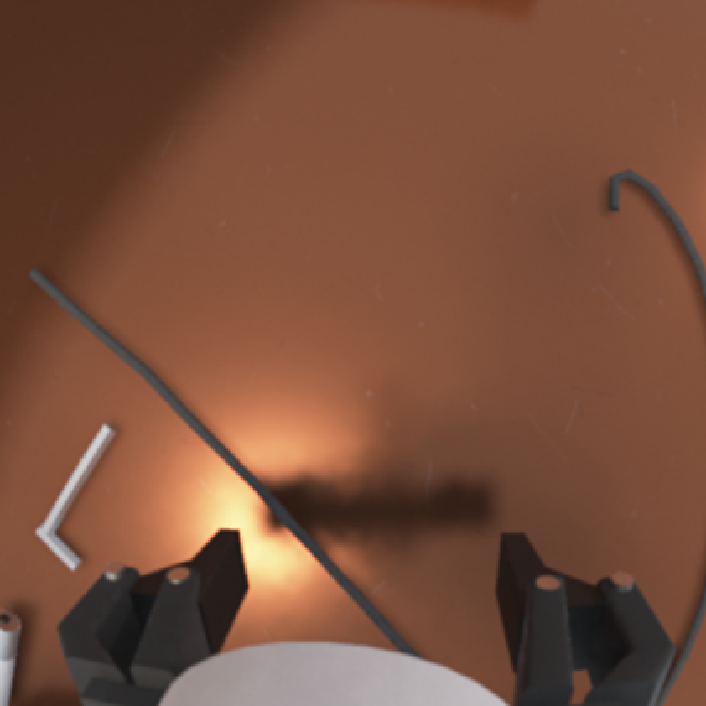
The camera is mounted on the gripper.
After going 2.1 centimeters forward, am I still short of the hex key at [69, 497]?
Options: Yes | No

Yes

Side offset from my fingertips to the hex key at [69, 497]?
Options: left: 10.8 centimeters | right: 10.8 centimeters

left: 10.8 centimeters

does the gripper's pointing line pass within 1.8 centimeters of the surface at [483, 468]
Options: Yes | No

No

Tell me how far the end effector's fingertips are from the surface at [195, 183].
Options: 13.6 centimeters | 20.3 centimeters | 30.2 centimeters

13.6 centimeters

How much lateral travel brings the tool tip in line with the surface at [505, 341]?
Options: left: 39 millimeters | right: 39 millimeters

right: 39 millimeters

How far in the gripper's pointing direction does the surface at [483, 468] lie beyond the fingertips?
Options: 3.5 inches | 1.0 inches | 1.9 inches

1.9 inches

